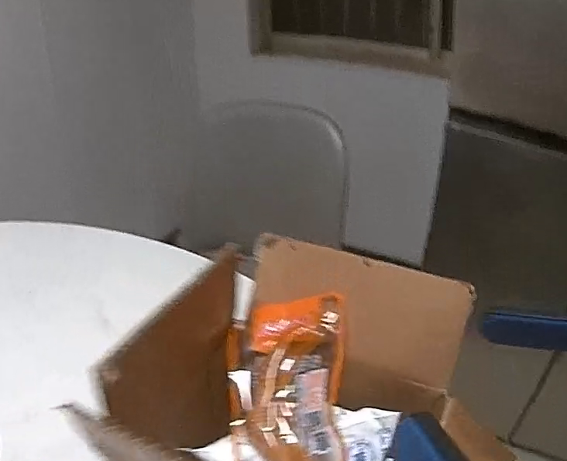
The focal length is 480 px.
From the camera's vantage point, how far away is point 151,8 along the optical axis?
1619 millimetres

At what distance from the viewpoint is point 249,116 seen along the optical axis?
3.666 ft

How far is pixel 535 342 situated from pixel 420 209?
179.5cm

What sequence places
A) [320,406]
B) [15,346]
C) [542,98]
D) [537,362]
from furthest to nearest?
[537,362] → [542,98] → [15,346] → [320,406]

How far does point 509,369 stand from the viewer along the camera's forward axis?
3.614 ft

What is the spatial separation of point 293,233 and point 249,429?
87.3 centimetres

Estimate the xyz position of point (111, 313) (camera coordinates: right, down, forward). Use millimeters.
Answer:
(-197, 95, 514)

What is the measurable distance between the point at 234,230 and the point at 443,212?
1.698ft

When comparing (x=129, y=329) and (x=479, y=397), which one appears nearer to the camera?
(x=129, y=329)

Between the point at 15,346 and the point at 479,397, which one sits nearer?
the point at 15,346

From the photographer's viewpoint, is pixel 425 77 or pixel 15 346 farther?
pixel 425 77

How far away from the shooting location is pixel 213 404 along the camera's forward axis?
321 mm

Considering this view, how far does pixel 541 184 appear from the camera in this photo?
0.91m

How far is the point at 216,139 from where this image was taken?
3.773ft

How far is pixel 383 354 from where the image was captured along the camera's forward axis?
0.971 feet

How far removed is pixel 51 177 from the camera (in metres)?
1.39

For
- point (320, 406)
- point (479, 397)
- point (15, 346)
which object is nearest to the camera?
point (320, 406)

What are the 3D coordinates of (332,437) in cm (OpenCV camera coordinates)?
(3.2, 11.7, 25.5)

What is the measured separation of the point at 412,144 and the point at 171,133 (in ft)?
3.23

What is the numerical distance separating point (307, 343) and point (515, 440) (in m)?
1.23

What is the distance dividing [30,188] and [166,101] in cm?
72.0

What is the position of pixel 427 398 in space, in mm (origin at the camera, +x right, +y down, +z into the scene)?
(97, 105, 285)

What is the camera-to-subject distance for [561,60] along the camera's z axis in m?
0.80
